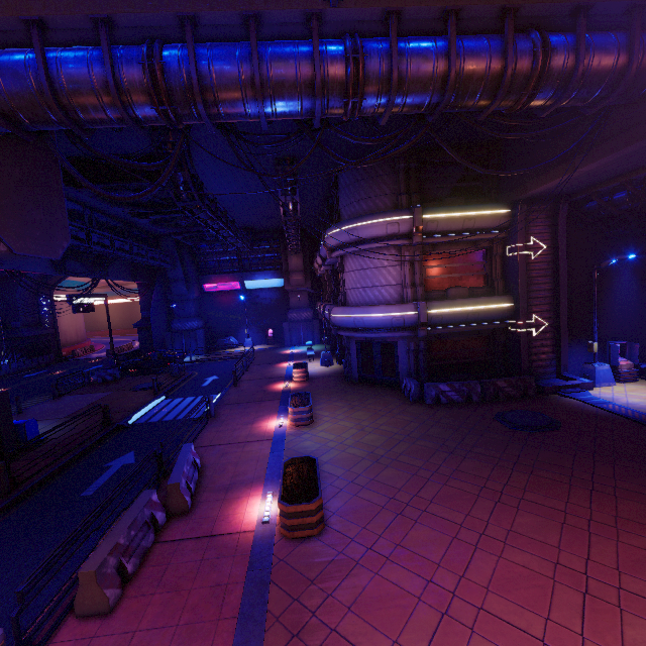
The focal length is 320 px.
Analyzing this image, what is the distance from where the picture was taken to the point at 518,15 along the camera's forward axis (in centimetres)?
843

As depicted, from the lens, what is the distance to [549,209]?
52.4 ft

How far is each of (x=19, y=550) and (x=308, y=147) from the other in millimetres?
17593

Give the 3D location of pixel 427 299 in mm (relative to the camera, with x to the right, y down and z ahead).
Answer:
(5564, -1263, 17203)

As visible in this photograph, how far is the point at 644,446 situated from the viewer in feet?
32.9

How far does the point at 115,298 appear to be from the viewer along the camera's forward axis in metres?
75.5

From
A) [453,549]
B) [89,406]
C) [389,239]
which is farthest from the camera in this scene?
[89,406]

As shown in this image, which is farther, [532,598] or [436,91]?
[436,91]

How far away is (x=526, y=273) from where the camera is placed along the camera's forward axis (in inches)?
630

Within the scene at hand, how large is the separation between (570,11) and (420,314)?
11.0 meters

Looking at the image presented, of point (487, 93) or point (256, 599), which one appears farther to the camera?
point (487, 93)

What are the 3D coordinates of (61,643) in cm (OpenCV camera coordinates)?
(-441, 539, 543)

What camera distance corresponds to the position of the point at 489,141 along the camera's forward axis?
16797 mm

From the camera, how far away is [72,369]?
3359cm

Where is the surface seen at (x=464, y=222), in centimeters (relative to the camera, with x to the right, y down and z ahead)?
(705, -499, 1605)

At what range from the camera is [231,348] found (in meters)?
37.9

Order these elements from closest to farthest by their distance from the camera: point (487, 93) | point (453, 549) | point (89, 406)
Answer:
point (453, 549) < point (487, 93) < point (89, 406)

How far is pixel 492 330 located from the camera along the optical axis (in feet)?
57.4

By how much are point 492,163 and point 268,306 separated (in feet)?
92.2

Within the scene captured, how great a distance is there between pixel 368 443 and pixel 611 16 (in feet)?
47.3

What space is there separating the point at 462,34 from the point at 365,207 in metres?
8.55

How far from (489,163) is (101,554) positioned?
2094 centimetres

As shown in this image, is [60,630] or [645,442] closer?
[60,630]
